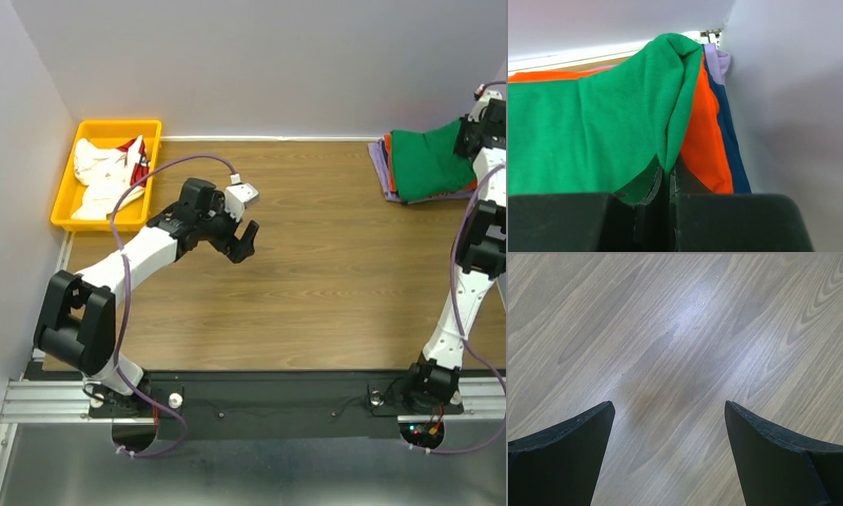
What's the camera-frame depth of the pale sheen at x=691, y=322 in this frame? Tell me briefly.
About 0.258 metres.
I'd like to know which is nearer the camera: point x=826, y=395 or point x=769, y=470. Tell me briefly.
Closer: point x=769, y=470
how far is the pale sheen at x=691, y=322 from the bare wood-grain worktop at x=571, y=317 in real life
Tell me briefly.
Just about 0.146 metres.
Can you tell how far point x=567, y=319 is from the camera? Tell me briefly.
I'd say 0.243 metres.
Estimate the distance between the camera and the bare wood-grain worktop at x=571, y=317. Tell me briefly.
The depth is 0.244 metres.
